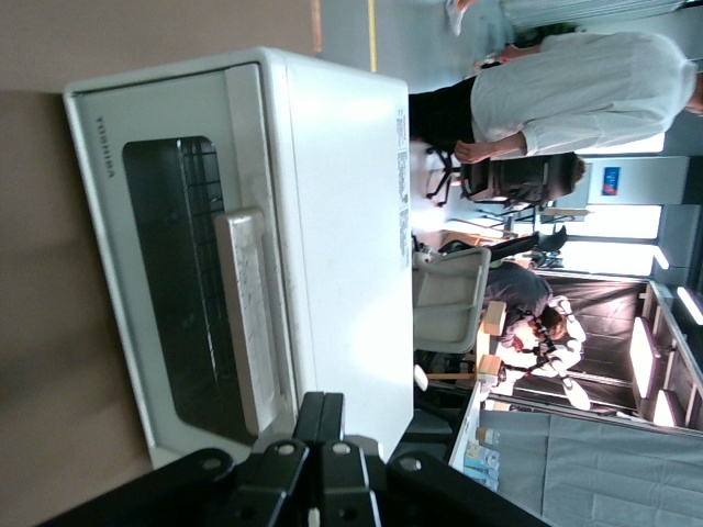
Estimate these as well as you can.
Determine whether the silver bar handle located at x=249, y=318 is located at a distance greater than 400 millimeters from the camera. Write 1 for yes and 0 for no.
0
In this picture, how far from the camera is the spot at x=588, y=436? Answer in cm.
It's 224 centimeters away.
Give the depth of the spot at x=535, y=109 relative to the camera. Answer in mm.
About 1587 millimeters from the camera.
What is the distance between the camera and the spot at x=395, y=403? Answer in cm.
Looks like 42 centimeters.
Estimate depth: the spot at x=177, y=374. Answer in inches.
About 14 inches from the camera.
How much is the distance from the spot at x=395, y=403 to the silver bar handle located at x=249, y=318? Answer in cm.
Around 23 centimeters, point to point.
